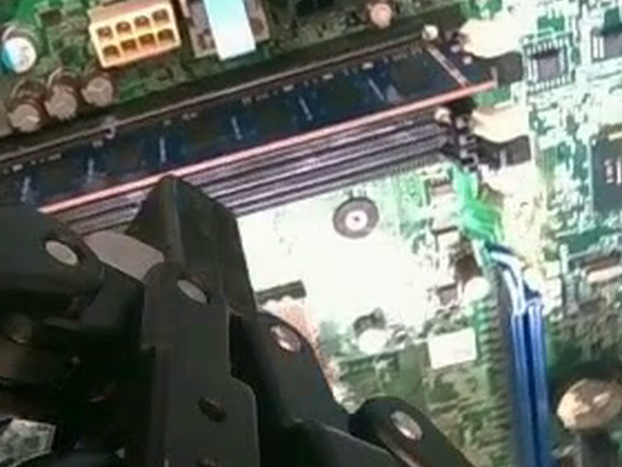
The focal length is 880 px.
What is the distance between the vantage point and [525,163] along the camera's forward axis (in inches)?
9.30

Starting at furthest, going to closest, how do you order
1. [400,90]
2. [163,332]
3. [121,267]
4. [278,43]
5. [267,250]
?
[267,250], [278,43], [400,90], [121,267], [163,332]

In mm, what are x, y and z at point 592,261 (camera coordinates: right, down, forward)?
(75, 8, 255)

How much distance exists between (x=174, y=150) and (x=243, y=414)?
0.099 m

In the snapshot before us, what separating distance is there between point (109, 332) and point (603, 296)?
0.187 metres

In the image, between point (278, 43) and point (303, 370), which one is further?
point (278, 43)

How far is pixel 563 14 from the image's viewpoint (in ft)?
0.714

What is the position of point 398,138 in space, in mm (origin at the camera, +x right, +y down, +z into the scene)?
(20, -23, 218)

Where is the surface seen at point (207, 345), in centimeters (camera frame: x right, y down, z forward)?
(-1.2, 1.3, 10.3)

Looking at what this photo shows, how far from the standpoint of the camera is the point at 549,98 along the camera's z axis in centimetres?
22.8

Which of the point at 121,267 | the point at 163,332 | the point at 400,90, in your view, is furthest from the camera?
the point at 400,90

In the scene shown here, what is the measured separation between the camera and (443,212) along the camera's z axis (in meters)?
0.239

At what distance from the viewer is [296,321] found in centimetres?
24.4

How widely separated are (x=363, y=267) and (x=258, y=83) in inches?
2.61

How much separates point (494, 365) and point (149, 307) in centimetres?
17.8

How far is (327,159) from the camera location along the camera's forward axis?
0.217m

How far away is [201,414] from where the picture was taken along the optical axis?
0.289ft

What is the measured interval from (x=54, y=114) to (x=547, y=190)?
5.06 inches

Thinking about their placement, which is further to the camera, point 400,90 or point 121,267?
point 400,90

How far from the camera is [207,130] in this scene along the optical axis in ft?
0.614

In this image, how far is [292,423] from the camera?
10.3 centimetres

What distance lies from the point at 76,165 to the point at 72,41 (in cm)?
3.0
